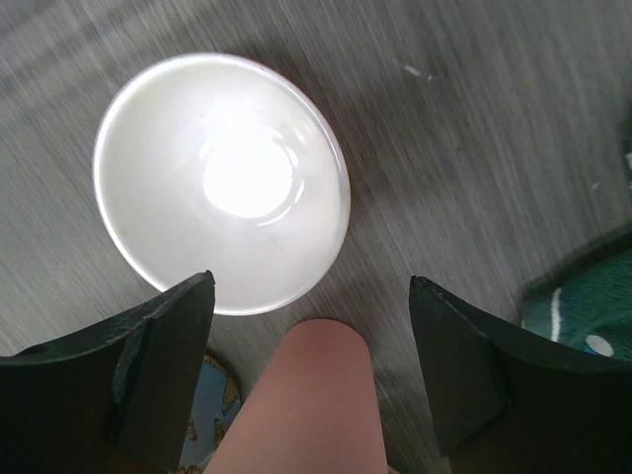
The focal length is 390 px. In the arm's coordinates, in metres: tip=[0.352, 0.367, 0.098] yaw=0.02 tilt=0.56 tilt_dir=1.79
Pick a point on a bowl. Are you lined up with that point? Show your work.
Bowl: pixel (220, 170)
Spot straight below the gripper: (318, 259)
Error right in the image ≈ -0.060 m
Error up in the image ≈ 0.030 m
Image right, in the arm's axes = (cos(yaw), sin(yaw)) = (cos(0.02), sin(0.02)) = (1.000, 0.020)
Image up, in the arm's axes = (-sin(yaw), cos(yaw)) = (-0.020, 1.000)
Move = error right × image right + error up × image up = -0.060 × (1.000, 0.020) + 0.030 × (-0.020, 1.000) = (-0.061, 0.029) m
Target = tip + move = (0.352, 0.367) + (-0.061, 0.029) = (0.291, 0.396) m
Length of the move = √((-0.061)² + 0.029²) = 0.068 m
Lined up (within 0.02 m)? 0.068 ≥ 0.02, so no
